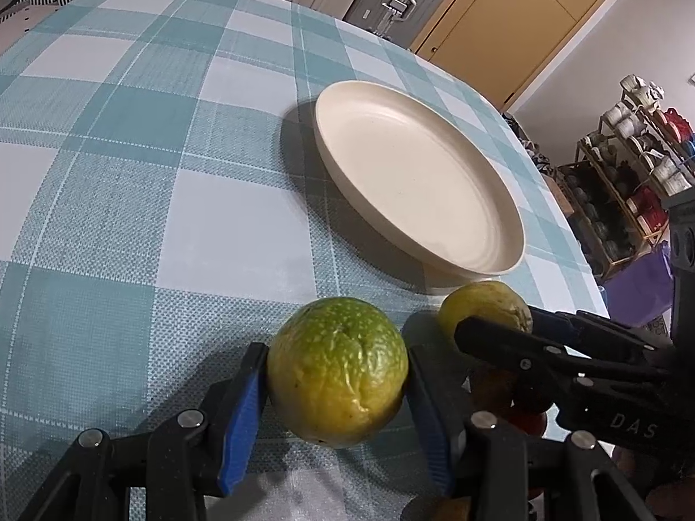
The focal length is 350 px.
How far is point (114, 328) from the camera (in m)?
0.12
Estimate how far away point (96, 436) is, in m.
0.07
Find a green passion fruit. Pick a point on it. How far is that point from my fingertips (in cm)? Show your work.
Where the fingertips would meet: pixel (336, 353), depth ≈ 13.1 cm
Green passion fruit: pixel (337, 369), depth ≈ 9.5 cm
Ahead = object depth − fingertip depth = 9.5 − 13.1 = -3.6 cm
Right of the fingertips ≈ 0.0 cm
Down from the fingertips ≈ -0.4 cm
Total distance = √(ahead² + right² + down²) = √((-3.6)² + 0.0² + (-0.4)²) = 3.6 cm
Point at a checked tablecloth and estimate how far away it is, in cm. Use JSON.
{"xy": [80, 202], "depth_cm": 13.5}
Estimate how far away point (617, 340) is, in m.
0.15
